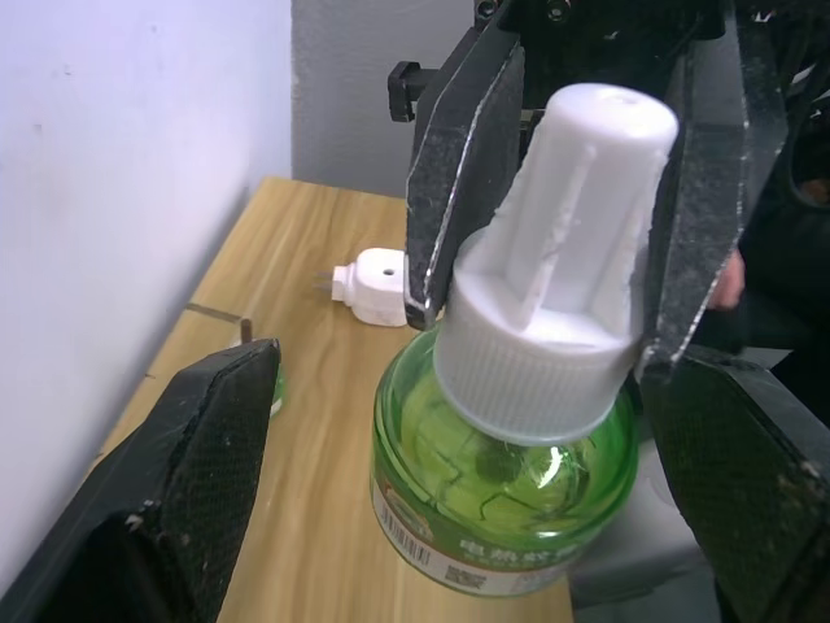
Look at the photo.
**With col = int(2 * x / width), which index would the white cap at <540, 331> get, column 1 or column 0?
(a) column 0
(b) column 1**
b

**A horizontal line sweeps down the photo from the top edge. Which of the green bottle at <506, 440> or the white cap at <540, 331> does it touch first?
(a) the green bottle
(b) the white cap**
b

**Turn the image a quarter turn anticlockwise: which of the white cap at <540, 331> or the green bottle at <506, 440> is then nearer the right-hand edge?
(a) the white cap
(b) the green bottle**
b

